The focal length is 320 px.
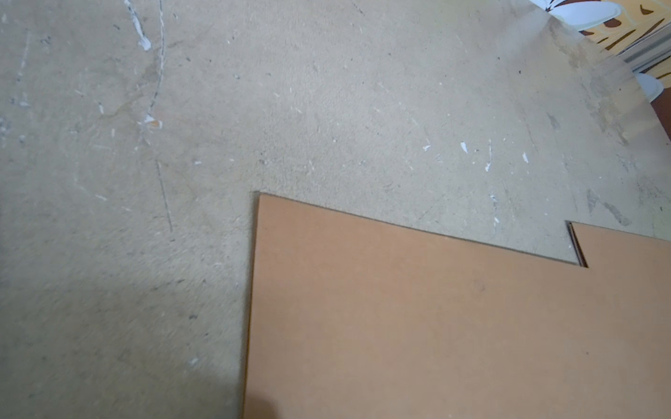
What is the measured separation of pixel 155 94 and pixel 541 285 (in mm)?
222

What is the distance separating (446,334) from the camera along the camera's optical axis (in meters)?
0.150

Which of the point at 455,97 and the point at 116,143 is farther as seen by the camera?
the point at 455,97

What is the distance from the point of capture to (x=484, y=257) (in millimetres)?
185

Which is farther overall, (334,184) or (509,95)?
(509,95)

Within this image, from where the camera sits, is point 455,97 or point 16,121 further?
point 455,97

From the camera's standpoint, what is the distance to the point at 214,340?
0.093 meters

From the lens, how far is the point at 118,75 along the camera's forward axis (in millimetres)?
101

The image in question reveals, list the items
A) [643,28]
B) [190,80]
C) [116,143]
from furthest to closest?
[643,28], [190,80], [116,143]

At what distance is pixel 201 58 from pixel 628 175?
40.7 centimetres

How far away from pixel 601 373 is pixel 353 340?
167 mm

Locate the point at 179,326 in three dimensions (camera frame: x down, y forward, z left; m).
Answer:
(0.033, 0.089, 0.047)

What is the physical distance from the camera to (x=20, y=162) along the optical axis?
0.078 meters

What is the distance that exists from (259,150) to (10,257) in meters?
0.083

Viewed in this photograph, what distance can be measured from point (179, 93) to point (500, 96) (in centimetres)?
24.1

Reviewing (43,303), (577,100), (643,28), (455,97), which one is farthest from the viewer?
(643,28)

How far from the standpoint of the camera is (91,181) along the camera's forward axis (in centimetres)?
8.7

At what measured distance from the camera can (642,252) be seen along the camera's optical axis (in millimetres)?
294

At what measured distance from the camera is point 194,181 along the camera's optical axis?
0.105m

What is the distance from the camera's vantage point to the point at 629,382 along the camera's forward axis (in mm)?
213

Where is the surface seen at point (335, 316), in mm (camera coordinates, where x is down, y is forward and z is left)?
(38, 122, 1)

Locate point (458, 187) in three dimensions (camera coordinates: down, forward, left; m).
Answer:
(-0.012, 0.191, -0.067)
